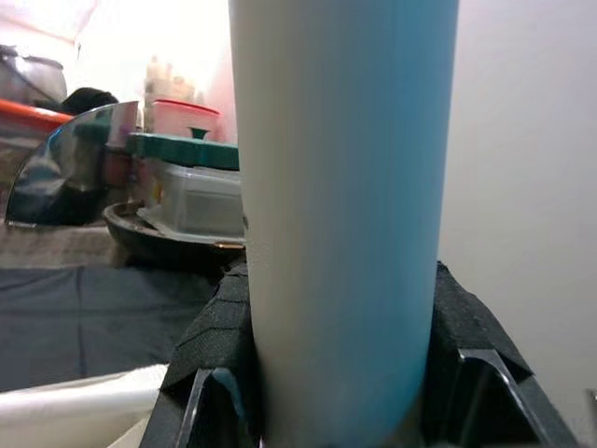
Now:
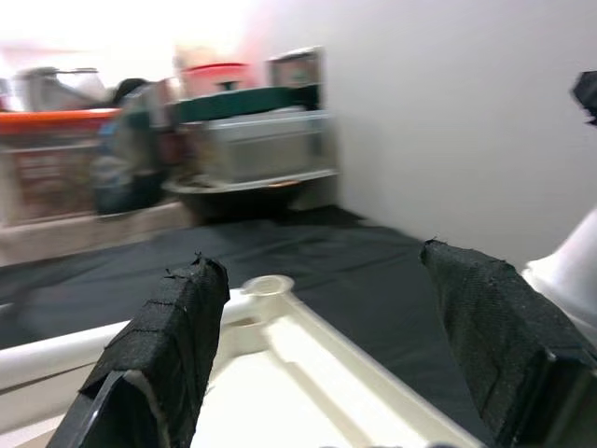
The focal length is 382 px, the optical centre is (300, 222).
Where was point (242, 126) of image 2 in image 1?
[207, 179]
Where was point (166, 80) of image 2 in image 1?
[134, 104]
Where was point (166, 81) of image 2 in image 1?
[134, 105]
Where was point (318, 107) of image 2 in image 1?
hidden
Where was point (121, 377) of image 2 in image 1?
on the gripper
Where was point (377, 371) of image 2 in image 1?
out of view
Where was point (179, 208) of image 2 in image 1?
[105, 234]
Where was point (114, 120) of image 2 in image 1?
[63, 126]
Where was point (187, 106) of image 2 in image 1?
[152, 142]
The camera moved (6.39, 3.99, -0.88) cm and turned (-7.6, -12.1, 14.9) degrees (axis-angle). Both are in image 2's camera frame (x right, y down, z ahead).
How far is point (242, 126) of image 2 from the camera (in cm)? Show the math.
Match in image 1: (207, 179)
Lens distortion: small
With the camera's turn undone = (207, 179) rotated by (7.6, 12.1, -14.9) degrees = (273, 144)
Parallax in x = 273 − 242 = 31 px
Pixels from centre = 273 − 300 = -27 px
Depth = (focal length × move right − pixels from centre × move ahead) / parallax = (382 × 6.39 − (-27) × (-0.88)) / 31 = (2440.98 − 23.76) / 31 = 2417.22 / 31 = 78.0 cm
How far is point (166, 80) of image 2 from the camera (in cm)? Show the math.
Match in image 1: (134, 104)
Lens distortion: small
With the camera's turn undone = (134, 104) rotated by (7.6, 12.1, -14.9) degrees = (188, 93)
Parallax in x = 188 − 166 = 22 px
Pixels from centre = 188 − 300 = -112 px
Depth = (focal length × move right − pixels from centre × move ahead) / parallax = (382 × 6.39 − (-112) × (-0.88)) / 22 = (2440.98 − 98.56) / 22 = 2342.42 / 22 = 106.5 cm
